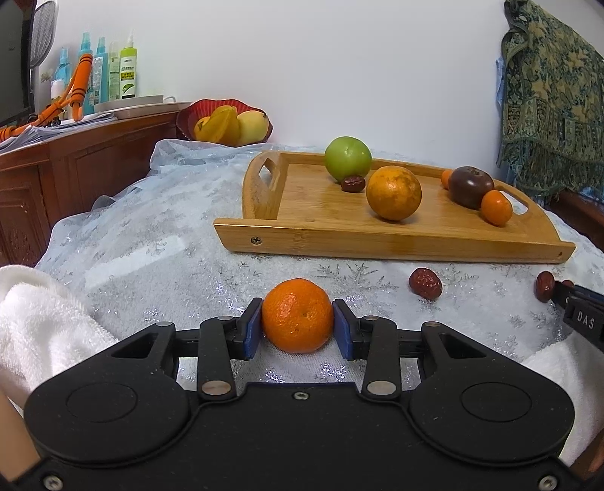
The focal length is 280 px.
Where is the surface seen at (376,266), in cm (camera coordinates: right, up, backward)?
(6.0, -2.2, -21.4)

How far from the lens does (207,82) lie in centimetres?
67.2

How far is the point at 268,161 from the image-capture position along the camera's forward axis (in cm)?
35.6

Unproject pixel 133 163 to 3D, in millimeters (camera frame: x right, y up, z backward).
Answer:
(-302, 135, -435)

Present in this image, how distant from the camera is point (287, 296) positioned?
5.61 inches

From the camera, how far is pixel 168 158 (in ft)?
1.44

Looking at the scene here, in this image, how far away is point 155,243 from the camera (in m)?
0.23

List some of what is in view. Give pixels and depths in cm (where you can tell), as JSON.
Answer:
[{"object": "wooden sideboard", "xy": [56, 166]}, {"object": "wooden tray", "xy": [392, 242], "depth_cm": 21.0}, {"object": "small orange mandarin", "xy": [296, 315], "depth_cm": 13.7}, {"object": "green apple", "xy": [347, 158], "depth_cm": 32.6}, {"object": "dark fruit", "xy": [470, 187], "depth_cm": 30.4}, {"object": "red date", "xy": [353, 183], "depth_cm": 32.2}]

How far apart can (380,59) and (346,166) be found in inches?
20.90

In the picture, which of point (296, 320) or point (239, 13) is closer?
point (296, 320)

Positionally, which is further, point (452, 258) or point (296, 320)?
point (452, 258)

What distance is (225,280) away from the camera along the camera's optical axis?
0.20 meters

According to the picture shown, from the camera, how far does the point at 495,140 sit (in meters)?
0.71

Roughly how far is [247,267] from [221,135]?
1.319ft

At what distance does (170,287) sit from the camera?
184 mm

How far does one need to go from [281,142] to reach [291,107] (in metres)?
0.10

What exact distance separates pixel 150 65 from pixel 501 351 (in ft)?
3.15

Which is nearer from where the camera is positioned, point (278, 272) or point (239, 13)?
point (278, 272)
